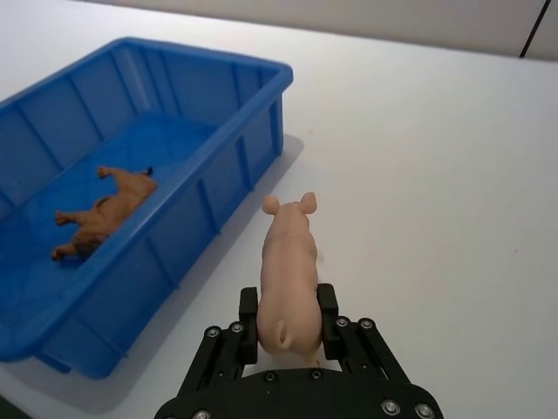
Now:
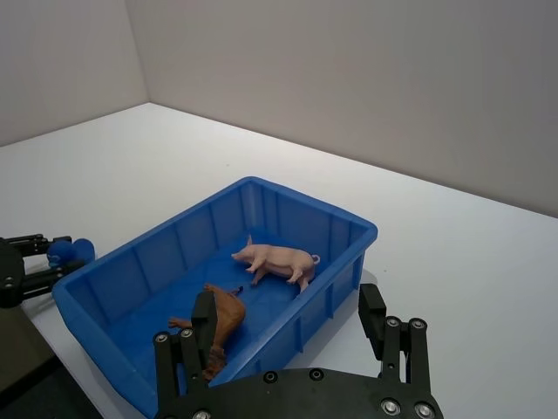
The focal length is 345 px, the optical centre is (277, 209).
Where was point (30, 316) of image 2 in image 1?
out of view
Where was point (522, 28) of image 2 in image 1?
out of view
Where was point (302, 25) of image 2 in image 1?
out of view
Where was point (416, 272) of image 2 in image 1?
[346, 128]
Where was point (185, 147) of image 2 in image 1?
[49, 38]
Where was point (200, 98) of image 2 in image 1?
out of view
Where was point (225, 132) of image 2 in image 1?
[102, 15]
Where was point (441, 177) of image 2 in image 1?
[364, 29]
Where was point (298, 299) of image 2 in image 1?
[194, 155]
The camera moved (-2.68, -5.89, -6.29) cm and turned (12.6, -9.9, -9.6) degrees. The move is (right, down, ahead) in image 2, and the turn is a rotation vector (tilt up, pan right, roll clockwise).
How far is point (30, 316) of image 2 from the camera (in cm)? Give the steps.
In image 1: out of view, so can't triangulate
Depth by eye ≈ 35.0 cm
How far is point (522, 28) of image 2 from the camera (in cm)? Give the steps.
In image 1: out of view, so can't triangulate
Depth by eye ≈ 37.7 cm
